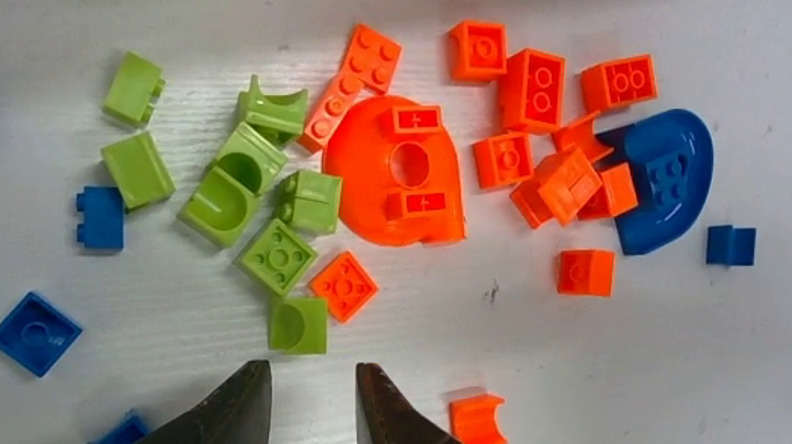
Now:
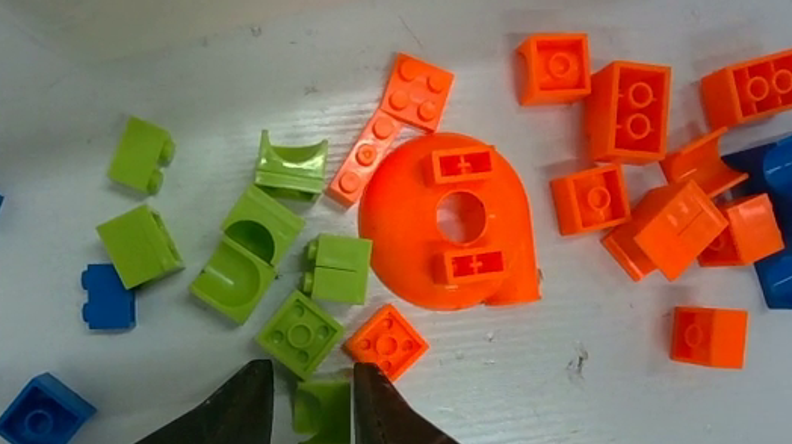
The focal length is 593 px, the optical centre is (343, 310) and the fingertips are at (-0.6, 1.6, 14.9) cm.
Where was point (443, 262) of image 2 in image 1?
[399, 199]
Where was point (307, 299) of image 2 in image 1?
[286, 227]
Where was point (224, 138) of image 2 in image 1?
[207, 82]
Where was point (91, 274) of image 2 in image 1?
[87, 196]
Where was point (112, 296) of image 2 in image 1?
[107, 219]
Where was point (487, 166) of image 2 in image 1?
[434, 122]
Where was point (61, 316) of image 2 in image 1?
[51, 236]
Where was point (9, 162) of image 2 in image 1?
out of view
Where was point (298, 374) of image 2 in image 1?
[277, 291]
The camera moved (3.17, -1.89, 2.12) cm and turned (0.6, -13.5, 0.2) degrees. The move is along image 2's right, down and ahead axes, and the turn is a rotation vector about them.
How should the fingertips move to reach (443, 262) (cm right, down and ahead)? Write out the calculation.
Same point in image 1: (399, 199)
Lens distortion: small
With the camera's turn undone = (399, 199) rotated by (-0.6, 13.5, -0.2) degrees = (545, 199)
Parallax in x = 545 - 443 = 102 px
Pixels from centre = 545 - 343 = 202 px
Depth = (focal length * move right - pixels from centre * move ahead) / parallax = (593 * 3.17 - 202 * 2.12) / 102 = (1879.81 - 428.24) / 102 = 1451.57 / 102 = 14.2 cm
Right of the camera = (x - centre x) * depth / focal length = (443 - 343) * 14.2 / 593 = 2.4 cm
Down from the camera = (y - centre y) * depth / focal length = (262 - 310) * 14.2 / 593 = -1.1 cm
Offset = (right, down, depth) - fingertips = (2.4, -1.1, 14.2) - (-0.6, 1.6, 14.9) = (3.0, -2.7, -0.7) cm
Between the fingers? no
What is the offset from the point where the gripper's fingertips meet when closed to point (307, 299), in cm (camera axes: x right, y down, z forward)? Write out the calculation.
Same point in image 1: (286, 227)
Lens distortion: small
With the camera's turn undone = (286, 227) rotated by (-0.6, 13.5, -0.2) degrees = (426, 233)
Parallax in x = 426 - 307 = 119 px
Pixels from centre = 426 - 343 = 83 px
Depth = (focal length * move right - pixels from centre * move ahead) / parallax = (593 * 3.17 - 83 * 2.12) / 119 = (1879.81 - 175.96) / 119 = 1703.85 / 119 = 14.3 cm
Right of the camera = (x - centre x) * depth / focal length = (307 - 343) * 14.3 / 593 = -0.9 cm
Down from the camera = (y - centre y) * depth / focal length = (299 - 310) * 14.3 / 593 = -0.3 cm
Offset = (right, down, depth) - fingertips = (-0.9, -0.3, 14.3) - (-0.6, 1.6, 14.9) = (-0.3, -1.9, -0.6) cm
Between the fingers? maybe
